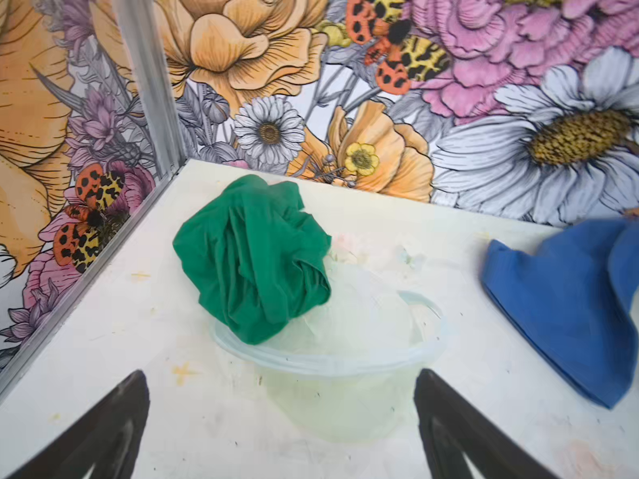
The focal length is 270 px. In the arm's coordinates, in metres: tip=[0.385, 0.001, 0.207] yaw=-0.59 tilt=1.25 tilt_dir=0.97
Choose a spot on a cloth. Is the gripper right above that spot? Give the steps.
Cloth: at (250, 247)
Where the gripper would land: (271, 468)
Gap right in the picture ≈ -0.028 m
Gap up in the picture ≈ 0.158 m
Picture right, in the arm's axes = (cos(yaw), sin(yaw)) = (cos(-0.59), sin(-0.59)) = (0.831, -0.556)
Picture up, in the arm's axes = (-sin(yaw), cos(yaw)) = (0.556, 0.831)
Move = gap right · picture right + gap up · picture up = -0.028 · (0.831, -0.556) + 0.158 · (0.556, 0.831) = (0.065, 0.147) m
Target = tip + move = (0.385, 0.001) + (0.065, 0.147) = (0.450, 0.148) m
Distance to move = √(0.065² + 0.147²) = 0.161 m
Lined up (within 0.02 m)? 0.161 ≥ 0.02, so no
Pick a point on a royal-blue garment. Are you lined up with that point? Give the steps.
Royal-blue garment: at (562, 293)
Where the gripper would land: (271, 468)
Gap right in the picture ≈ 0.352 m
Gap up in the picture ≈ 0.153 m
Picture right, in the arm's axes = (cos(yaw), sin(yaw)) = (cos(-0.59), sin(-0.59)) = (0.831, -0.556)
Picture up, in the arm's axes = (-sin(yaw), cos(yaw)) = (0.556, 0.831)
Move = gap right · picture right + gap up · picture up = 0.352 · (0.831, -0.556) + 0.153 · (0.556, 0.831) = (0.378, -0.069) m
Target = tip + move = (0.385, 0.001) + (0.378, -0.069) = (0.763, -0.068) m
Distance to move = √(0.378² + (-0.069)²) = 0.384 m
Lined up (within 0.02 m)? 0.384 ≥ 0.02, so no
